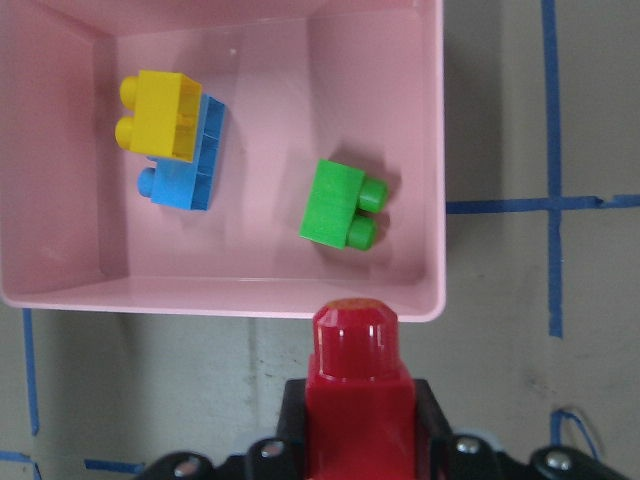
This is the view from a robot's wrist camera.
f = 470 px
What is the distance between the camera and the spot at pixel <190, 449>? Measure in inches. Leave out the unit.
17
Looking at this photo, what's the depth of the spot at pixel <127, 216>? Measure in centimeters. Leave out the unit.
43
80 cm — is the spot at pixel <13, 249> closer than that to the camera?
yes
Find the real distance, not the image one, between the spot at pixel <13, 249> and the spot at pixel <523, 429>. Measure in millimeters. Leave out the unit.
423
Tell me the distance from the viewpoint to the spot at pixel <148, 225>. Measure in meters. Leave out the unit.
0.43
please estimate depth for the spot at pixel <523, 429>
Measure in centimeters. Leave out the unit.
37
